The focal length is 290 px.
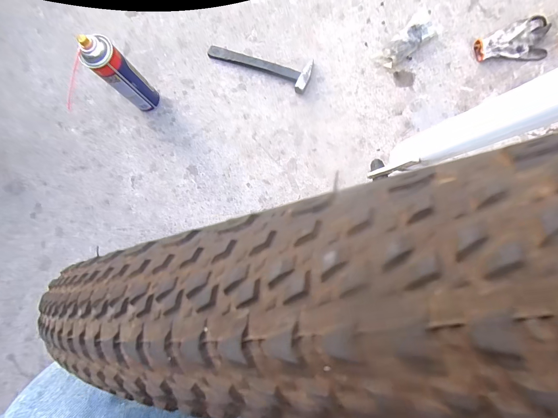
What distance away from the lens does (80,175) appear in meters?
0.734

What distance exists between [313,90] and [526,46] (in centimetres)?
50.3

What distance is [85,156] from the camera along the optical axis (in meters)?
0.736

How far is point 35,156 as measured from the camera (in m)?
0.744

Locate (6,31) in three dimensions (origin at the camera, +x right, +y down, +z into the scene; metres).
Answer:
(-0.715, -0.466, 0.754)

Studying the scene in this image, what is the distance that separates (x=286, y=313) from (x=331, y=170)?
0.606 meters

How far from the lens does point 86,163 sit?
0.735 meters

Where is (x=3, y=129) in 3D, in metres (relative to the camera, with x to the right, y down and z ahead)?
(-0.709, -0.204, 0.739)

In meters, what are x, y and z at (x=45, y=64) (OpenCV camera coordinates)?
(-0.608, -0.378, 0.747)

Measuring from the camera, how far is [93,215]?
0.734 m

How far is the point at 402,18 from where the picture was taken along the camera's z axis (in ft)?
2.323

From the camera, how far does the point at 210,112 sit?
0.726m

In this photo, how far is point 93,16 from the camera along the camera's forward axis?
2.424ft

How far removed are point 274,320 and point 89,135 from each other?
81.5 centimetres

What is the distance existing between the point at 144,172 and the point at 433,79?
29.59 inches

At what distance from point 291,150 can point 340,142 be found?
121 mm

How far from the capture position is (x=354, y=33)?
0.713 metres

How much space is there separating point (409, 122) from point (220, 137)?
0.466 meters
